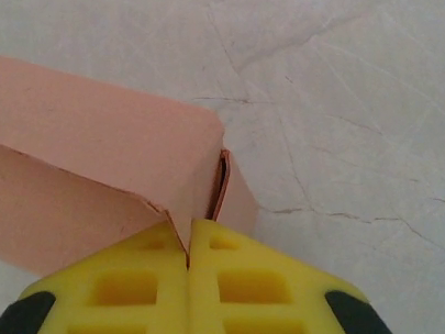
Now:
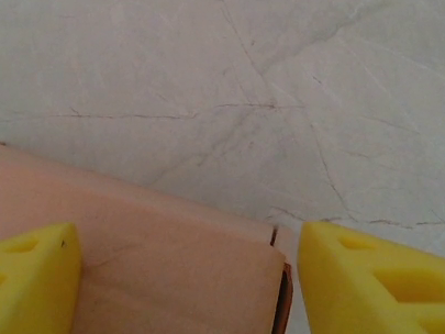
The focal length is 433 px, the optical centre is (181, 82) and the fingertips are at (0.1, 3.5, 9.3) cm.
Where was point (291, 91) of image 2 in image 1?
[264, 88]
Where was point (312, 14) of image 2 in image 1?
[288, 22]
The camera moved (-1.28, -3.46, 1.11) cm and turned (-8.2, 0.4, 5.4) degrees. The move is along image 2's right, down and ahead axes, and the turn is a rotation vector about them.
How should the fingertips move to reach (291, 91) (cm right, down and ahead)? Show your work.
In image 1: (264, 88)
Lens distortion: small
Corrected for the turn = (264, 88) rotated by (8.2, -0.4, -5.4) degrees = (259, 18)
Disparity in y = 18 - 91 = -73 px
Pixels from centre = 18 - 82 = -64 px
Depth = (focal length × move down - pixels from centre × move ahead) / disparity = (433 × (-3.46) - (-64) × 1.11) / (-73) = (-1498.18 - (-71.04)) / (-73) = -1427.14 / (-73) = 19.5 cm
Right of the camera = (x - centre x) × depth / focal length = (291 - 181) × 19.5 / 433 = 5.0 cm
Down from the camera = (y - centre y) × depth / focal length = (91 - 82) × 19.5 / 433 = 0.4 cm
Offset = (right, down, depth) - fingertips = (5.0, 0.4, 19.5) - (0.1, 3.5, 9.3) = (4.9, -3.1, 10.2) cm
Between the fingers? no
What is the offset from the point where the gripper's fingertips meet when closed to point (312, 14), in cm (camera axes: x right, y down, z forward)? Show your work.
In image 1: (288, 22)
Lens distortion: small
Corrected for the turn = (288, 22) rotated by (8.2, -0.4, -5.4) degrees = (279, -53)
Disparity in y = -53 - 14 = -67 px
Pixels from centre = -53 - 82 = -135 px
Depth = (focal length × move down - pixels from centre × move ahead) / disparity = (433 × (-3.46) - (-135) × 1.11) / (-67) = (-1498.18 - (-149.85)) / (-67) = -1348.33 / (-67) = 20.1 cm
Right of the camera = (x - centre x) × depth / focal length = (312 - 181) × 20.1 / 433 = 6.1 cm
Down from the camera = (y - centre y) × depth / focal length = (14 - 82) × 20.1 / 433 = -3.2 cm
Offset = (right, down, depth) - fingertips = (6.1, -3.2, 20.1) - (0.1, 3.5, 9.3) = (6.0, -6.7, 10.8) cm
Between the fingers? no
